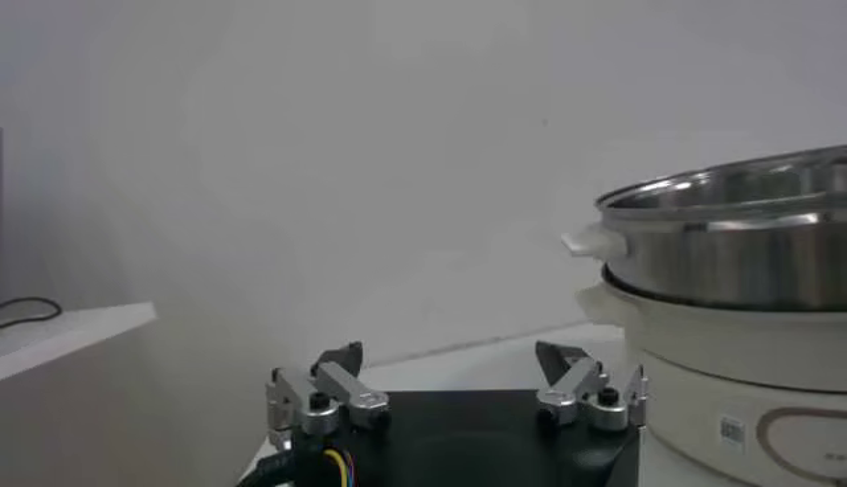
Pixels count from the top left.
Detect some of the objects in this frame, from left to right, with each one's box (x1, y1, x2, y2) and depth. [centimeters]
1. white shelf: [0, 303, 156, 381], 37.6 cm
2. stainless steel steamer pot: [562, 146, 847, 311], 27.1 cm
3. white electric cooker: [562, 146, 847, 487], 29.4 cm

